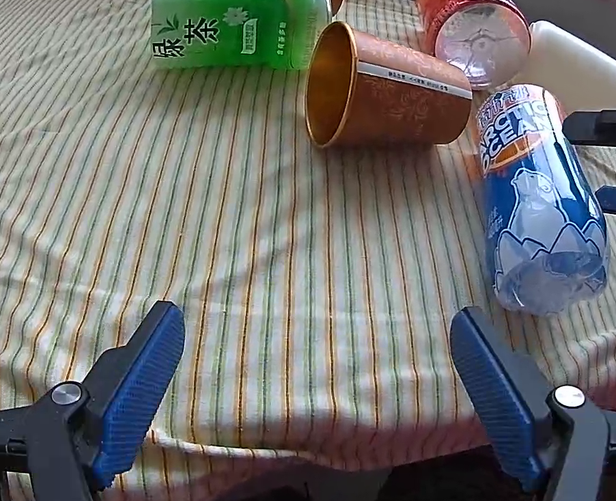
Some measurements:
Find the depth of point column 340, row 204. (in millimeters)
around 222 mm
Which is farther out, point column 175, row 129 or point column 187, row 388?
point column 175, row 129
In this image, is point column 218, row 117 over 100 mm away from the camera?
yes
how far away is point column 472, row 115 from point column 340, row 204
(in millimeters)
around 147 mm
